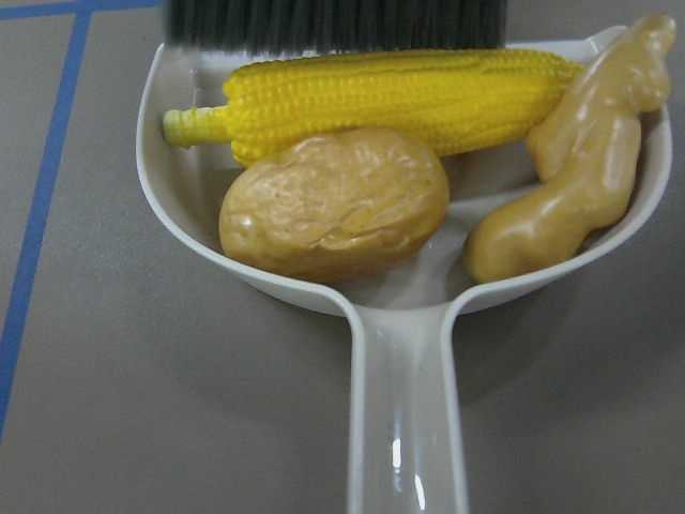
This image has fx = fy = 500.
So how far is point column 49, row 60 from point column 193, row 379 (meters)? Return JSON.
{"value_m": 0.212}
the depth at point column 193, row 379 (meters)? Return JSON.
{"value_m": 0.219}
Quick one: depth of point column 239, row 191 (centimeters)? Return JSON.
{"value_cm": 19.2}
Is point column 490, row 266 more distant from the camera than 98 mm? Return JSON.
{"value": true}
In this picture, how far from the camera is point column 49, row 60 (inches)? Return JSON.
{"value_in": 11.4}
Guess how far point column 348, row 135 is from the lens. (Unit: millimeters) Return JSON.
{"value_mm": 197}
